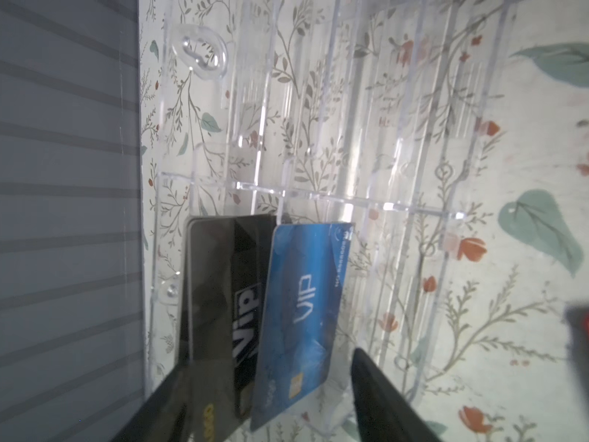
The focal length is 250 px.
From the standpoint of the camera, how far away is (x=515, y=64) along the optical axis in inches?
4.57

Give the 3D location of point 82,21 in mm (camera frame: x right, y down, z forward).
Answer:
(-256, -225, 276)

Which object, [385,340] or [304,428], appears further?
[304,428]

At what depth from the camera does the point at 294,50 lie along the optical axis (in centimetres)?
17.4

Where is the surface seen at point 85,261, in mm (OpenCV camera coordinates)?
(-267, 49, 292)

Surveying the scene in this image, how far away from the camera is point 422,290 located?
13.9 centimetres

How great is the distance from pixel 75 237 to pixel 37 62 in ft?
0.60

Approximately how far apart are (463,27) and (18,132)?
0.39 meters

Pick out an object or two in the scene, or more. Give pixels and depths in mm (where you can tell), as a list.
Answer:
- blue credit card [302,305]: 110 mm
- black credit card [221,290]

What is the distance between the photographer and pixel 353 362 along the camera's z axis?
0.09m

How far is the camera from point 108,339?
31.8 centimetres

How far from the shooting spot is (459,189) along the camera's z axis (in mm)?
128

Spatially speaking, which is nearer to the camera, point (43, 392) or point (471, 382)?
point (471, 382)

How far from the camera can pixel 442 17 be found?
0.13 meters

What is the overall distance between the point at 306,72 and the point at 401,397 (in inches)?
6.77

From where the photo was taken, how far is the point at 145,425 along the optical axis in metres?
0.06

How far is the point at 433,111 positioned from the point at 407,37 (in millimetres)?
41

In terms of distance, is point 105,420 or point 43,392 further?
point 105,420
